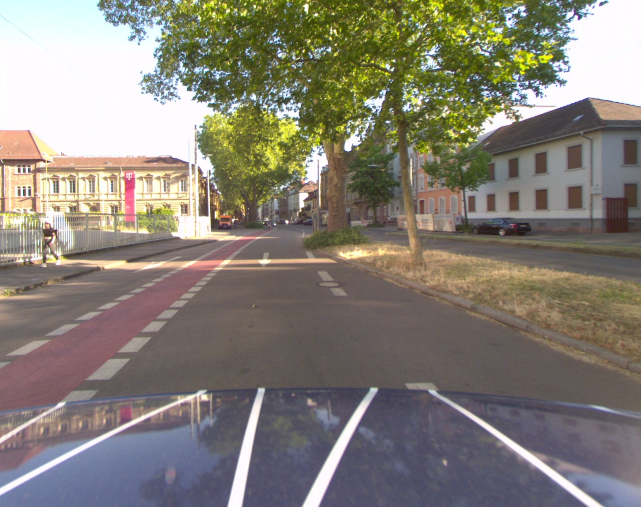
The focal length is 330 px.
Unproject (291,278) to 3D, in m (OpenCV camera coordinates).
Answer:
(-0.89, 0.68, 9.29)

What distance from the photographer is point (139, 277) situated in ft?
31.9

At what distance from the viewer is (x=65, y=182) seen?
45.0 meters

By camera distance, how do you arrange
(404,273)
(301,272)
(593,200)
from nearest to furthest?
(404,273), (301,272), (593,200)

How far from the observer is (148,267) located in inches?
474

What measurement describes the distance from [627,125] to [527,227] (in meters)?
9.65

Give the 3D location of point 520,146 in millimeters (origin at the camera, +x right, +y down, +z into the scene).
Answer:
(17834, -9960, 33501)

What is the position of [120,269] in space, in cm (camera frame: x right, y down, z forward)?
(-758, 67, 1153)

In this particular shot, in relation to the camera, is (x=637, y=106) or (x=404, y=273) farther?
(x=637, y=106)

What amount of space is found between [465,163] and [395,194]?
2111 cm

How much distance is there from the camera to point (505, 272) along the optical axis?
899cm

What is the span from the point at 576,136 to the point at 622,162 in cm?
346

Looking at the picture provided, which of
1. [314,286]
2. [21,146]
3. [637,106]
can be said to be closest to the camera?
[314,286]

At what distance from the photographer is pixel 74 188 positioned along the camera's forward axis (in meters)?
50.7

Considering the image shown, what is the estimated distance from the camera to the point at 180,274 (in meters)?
10.3

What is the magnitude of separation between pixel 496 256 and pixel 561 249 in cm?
335

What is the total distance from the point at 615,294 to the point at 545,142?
30802 millimetres

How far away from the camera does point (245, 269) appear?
1113 centimetres

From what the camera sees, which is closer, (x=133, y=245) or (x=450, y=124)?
(x=450, y=124)

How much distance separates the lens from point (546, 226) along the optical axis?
33126 mm

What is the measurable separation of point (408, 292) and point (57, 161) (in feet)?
200

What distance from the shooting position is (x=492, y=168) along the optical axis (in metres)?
38.2
